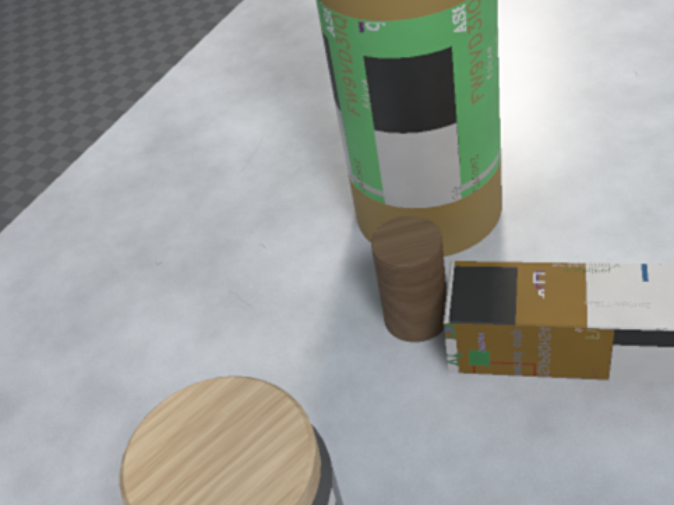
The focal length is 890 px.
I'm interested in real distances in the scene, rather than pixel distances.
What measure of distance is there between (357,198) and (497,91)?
0.326ft

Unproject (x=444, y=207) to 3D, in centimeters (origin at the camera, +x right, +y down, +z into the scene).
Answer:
(5.8, -2.4, 48.4)

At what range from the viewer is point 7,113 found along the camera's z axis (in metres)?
1.95

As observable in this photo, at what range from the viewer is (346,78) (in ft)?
1.45

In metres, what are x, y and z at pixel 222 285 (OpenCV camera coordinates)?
(-0.067, 0.019, 0.521)

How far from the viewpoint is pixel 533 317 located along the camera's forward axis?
418mm

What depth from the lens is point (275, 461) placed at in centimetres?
29.2

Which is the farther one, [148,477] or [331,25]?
[331,25]

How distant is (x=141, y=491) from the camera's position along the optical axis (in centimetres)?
29.1

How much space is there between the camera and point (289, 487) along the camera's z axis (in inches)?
11.20

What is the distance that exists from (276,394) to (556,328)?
16.0 cm

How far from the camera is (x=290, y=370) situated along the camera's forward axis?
0.47m

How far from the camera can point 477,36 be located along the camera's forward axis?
1.389ft

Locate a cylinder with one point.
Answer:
(410, 278)

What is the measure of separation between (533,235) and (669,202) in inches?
3.09

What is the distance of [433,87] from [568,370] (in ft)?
0.50
